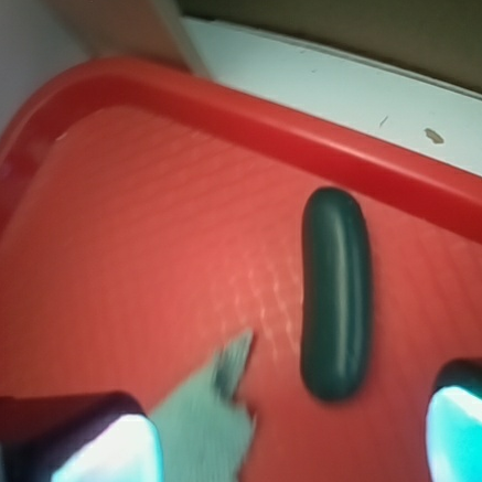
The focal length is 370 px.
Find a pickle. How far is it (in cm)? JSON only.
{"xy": [335, 295], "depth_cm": 12.6}
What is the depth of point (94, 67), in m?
0.17
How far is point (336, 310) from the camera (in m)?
0.12
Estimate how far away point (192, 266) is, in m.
0.15
